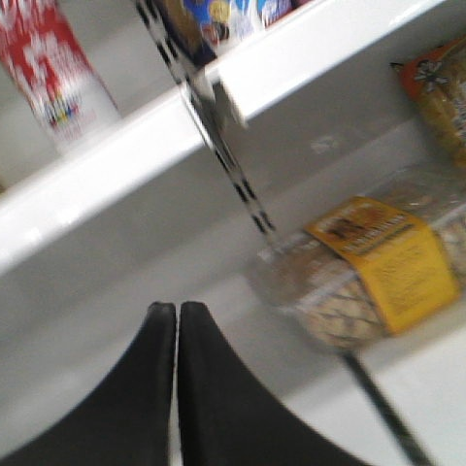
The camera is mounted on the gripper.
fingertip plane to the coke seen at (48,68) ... 8.5 inches
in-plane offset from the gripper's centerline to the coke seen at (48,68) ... 3.2 inches left, 2.0 inches up
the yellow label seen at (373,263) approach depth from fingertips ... 11.1 inches
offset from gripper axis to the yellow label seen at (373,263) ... 6.8 inches right, 4.7 inches down
